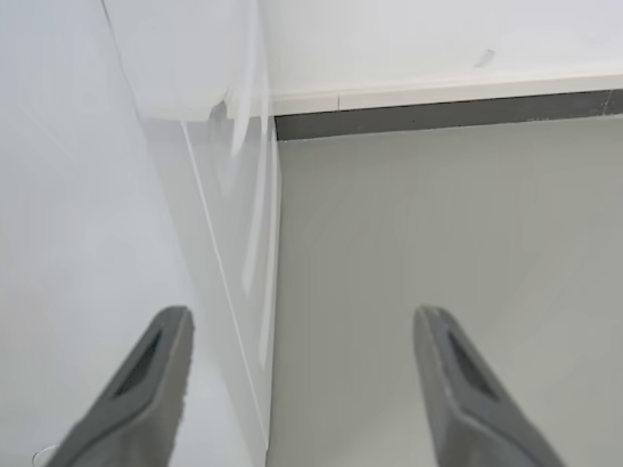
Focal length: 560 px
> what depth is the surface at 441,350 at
Roughly 97 mm.
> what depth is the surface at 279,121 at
Roughly 889 mm.
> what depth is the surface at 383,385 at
Roughly 563 mm.
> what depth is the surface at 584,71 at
Roughly 831 mm.
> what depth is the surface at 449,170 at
Roughly 816 mm.
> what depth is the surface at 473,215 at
Roughly 742 mm.
